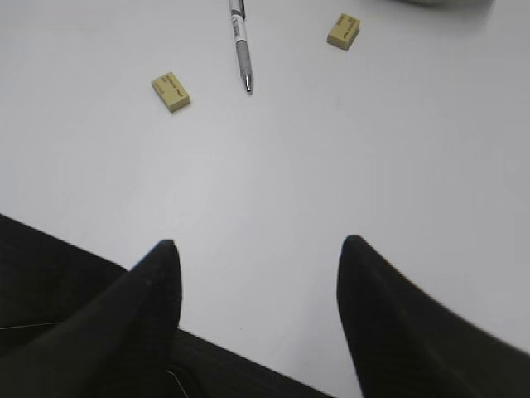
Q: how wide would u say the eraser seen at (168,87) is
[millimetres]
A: approx. 21 millimetres
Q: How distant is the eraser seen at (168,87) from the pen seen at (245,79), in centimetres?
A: approx. 7.0 centimetres
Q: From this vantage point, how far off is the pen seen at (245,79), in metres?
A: approx. 0.376 metres
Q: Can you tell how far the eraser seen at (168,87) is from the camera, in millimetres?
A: approx. 362 millimetres
